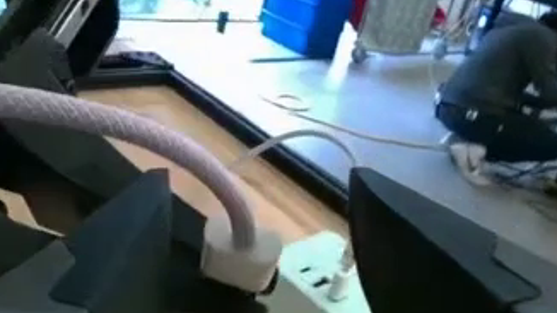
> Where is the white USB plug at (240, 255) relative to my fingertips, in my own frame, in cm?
Left by 0.5 cm, down by 1.2 cm, back by 0.4 cm
